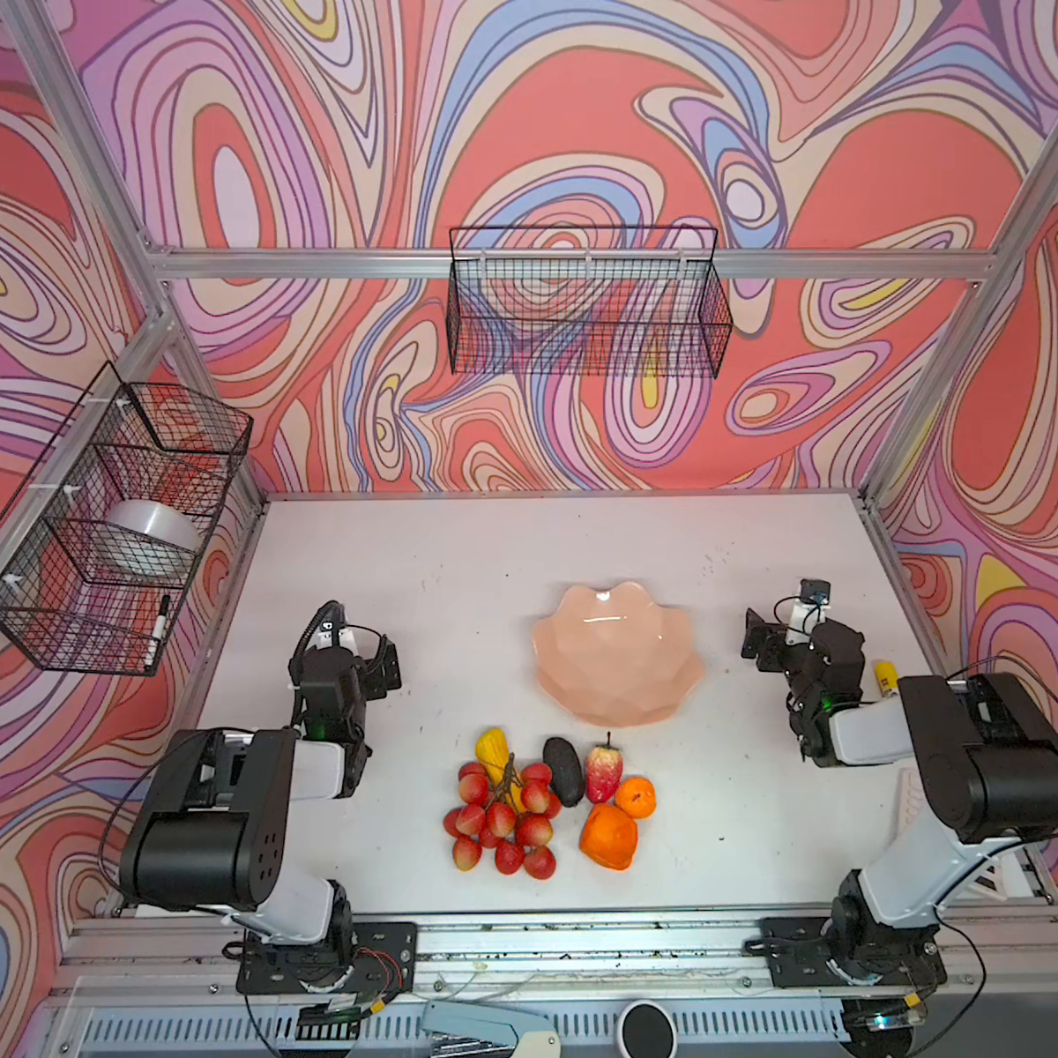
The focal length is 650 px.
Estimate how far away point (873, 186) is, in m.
0.87
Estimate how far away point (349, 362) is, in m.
1.07
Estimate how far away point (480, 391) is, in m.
1.11
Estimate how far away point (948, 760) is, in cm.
50.3
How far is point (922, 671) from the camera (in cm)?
100.5
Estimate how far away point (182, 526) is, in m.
0.76
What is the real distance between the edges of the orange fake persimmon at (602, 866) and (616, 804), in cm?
7.3
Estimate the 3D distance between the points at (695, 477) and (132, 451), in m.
0.94
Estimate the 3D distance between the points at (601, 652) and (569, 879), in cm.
32.7
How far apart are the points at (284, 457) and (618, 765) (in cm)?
82.2
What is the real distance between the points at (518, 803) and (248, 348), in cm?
81.3
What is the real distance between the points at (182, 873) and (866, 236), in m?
1.10
